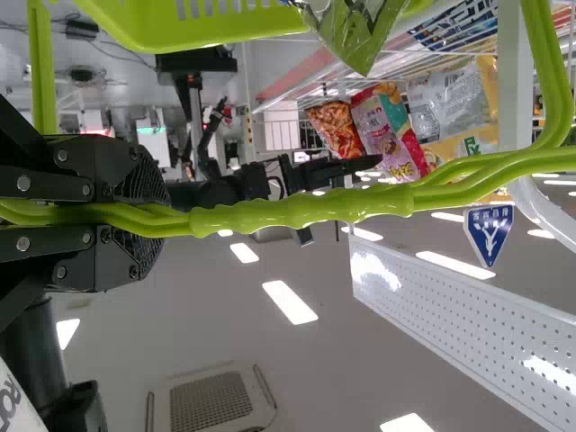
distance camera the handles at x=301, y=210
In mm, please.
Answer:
143
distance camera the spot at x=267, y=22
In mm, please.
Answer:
343
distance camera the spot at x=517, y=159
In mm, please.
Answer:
132
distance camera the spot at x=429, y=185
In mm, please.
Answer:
142
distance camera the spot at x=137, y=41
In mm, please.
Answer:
328
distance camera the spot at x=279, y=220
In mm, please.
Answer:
146
